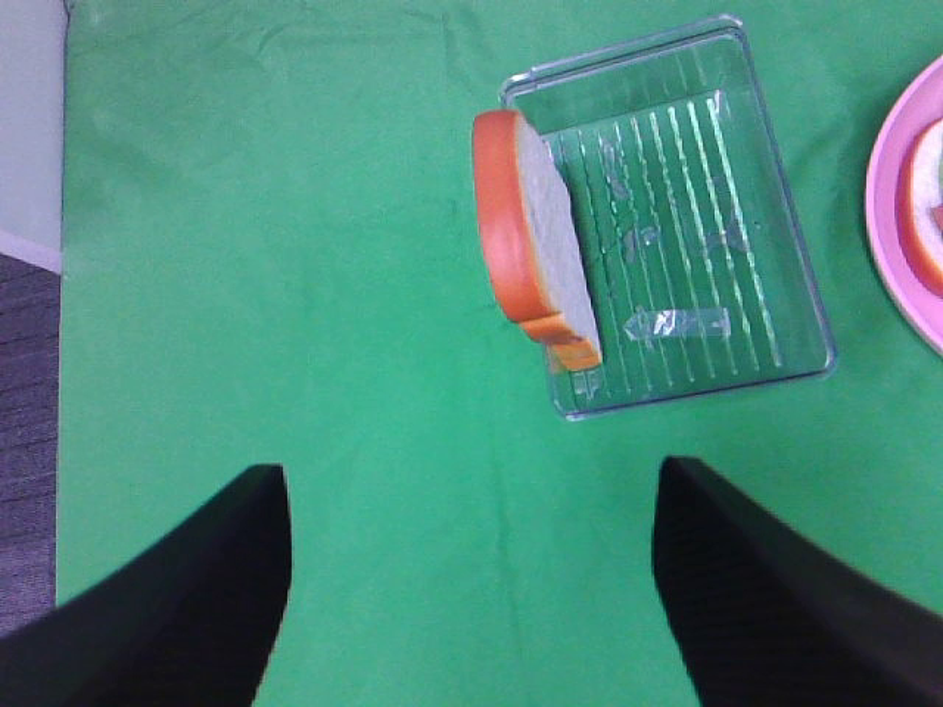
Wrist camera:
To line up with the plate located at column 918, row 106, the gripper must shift right.
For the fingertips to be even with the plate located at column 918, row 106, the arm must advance twenty-nine centimetres.
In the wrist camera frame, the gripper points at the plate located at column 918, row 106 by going up.
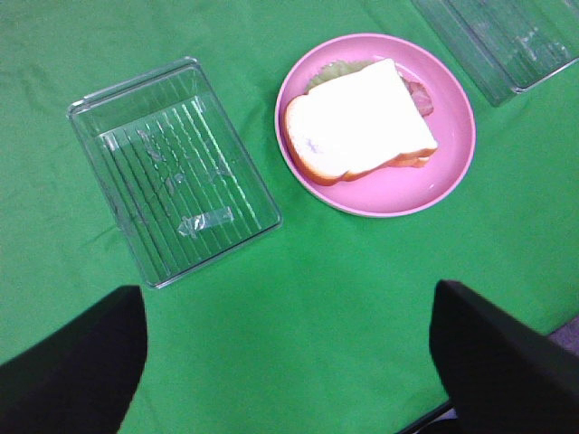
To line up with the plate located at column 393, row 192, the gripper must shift right.
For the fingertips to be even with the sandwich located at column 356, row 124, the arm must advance thirty-three centimetres.
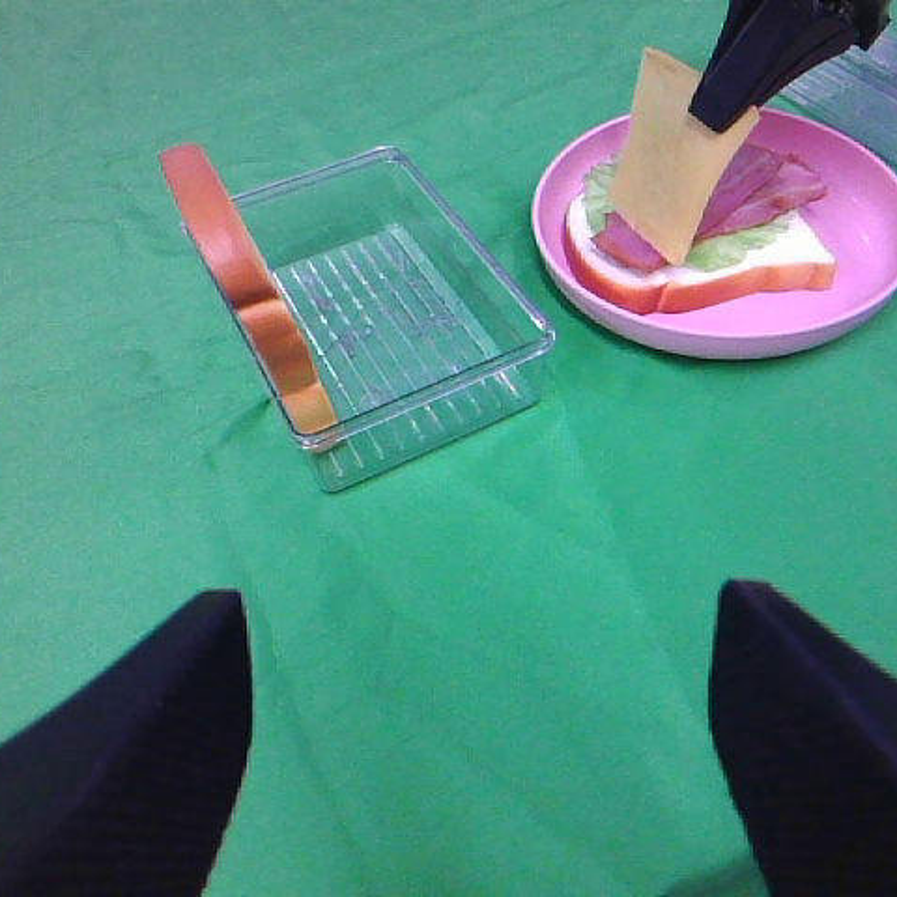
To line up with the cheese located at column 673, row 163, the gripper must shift right.
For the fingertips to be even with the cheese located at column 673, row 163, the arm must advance thirty-eight centimetres.
